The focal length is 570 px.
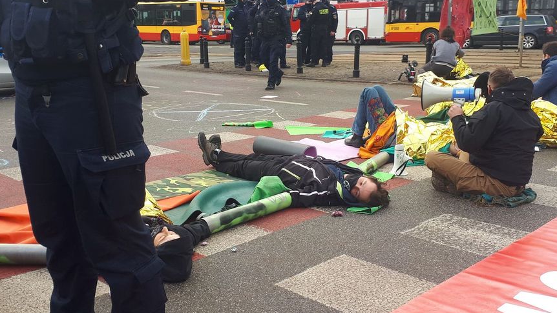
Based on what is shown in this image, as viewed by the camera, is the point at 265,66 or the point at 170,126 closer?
the point at 170,126

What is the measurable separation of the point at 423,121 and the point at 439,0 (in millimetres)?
23909

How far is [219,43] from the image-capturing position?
3900cm

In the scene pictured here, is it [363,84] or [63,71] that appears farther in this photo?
[363,84]

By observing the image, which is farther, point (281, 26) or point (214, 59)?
point (214, 59)

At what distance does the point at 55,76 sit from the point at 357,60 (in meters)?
13.5

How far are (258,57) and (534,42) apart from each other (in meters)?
14.4

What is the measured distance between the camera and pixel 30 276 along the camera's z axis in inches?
133

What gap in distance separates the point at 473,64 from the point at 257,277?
1680cm

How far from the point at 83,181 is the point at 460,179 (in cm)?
350

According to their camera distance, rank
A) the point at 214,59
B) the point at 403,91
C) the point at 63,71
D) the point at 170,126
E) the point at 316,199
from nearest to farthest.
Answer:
the point at 63,71
the point at 316,199
the point at 170,126
the point at 403,91
the point at 214,59

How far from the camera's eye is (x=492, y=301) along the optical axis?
9.69 ft

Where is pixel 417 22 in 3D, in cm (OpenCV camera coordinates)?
(755, -725, 3071)

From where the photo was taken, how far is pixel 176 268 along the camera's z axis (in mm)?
3242

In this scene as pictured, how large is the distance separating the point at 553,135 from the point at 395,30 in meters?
25.9

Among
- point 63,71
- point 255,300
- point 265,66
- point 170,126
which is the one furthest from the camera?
point 265,66

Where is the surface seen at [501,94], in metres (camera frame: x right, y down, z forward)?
(1.80, -0.50, 4.57)

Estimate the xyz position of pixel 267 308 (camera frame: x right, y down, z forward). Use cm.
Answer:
(-6, 78, 297)

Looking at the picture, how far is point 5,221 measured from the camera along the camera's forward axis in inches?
160

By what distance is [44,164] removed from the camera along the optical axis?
2.16 meters

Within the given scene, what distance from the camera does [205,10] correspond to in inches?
1382

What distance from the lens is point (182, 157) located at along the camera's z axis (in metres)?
6.48

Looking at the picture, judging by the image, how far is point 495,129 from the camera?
4530mm
